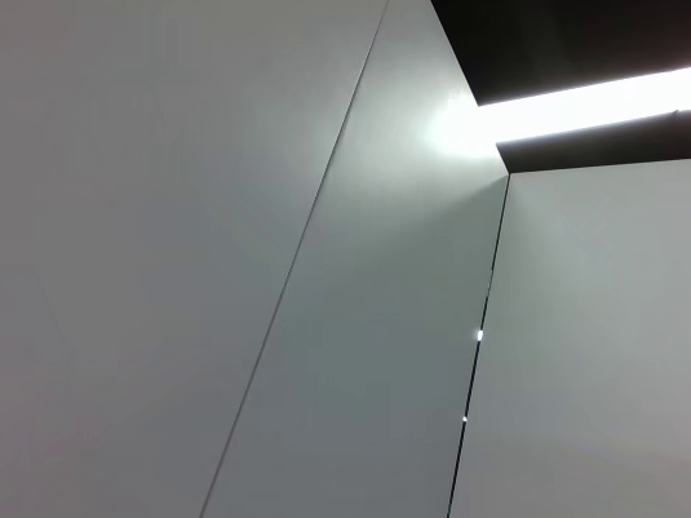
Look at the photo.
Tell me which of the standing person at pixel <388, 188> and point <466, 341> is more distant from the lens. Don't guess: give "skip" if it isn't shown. skip
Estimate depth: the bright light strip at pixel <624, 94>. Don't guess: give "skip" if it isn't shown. 2.523 m
